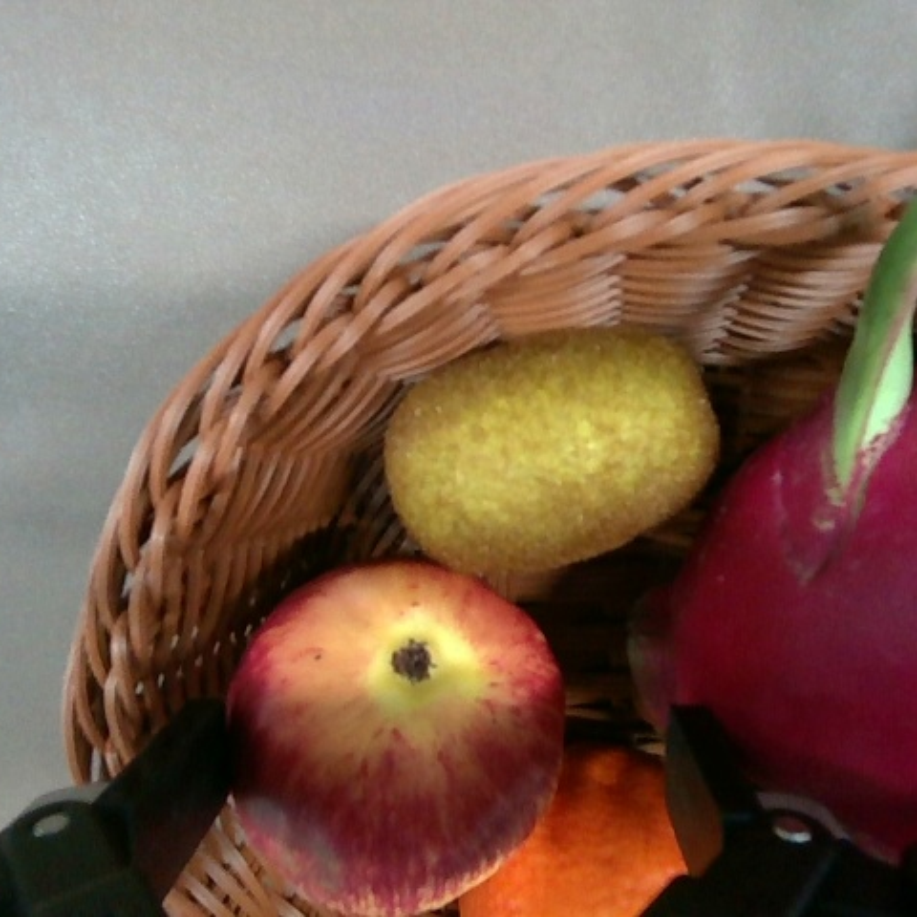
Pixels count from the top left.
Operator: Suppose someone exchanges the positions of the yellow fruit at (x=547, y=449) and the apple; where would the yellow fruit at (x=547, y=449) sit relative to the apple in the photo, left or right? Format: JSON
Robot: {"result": "left"}
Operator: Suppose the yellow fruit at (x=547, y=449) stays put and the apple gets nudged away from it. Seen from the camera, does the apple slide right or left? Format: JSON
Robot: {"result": "left"}
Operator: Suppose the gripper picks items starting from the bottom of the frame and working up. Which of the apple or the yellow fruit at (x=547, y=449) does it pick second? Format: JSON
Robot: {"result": "the yellow fruit"}
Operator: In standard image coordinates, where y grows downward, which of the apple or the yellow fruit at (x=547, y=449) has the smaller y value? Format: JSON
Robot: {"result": "the yellow fruit"}
